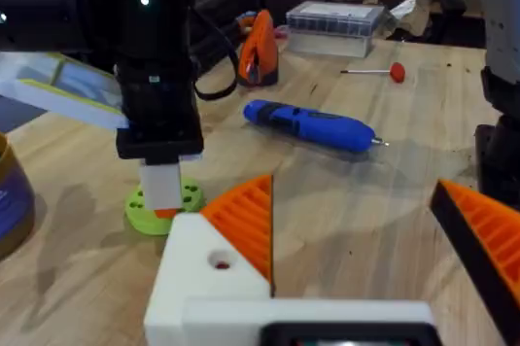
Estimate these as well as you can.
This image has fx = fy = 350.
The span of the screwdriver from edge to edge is 4.6 cm.
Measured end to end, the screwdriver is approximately 20.6 cm.
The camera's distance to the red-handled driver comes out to 73.2 cm.
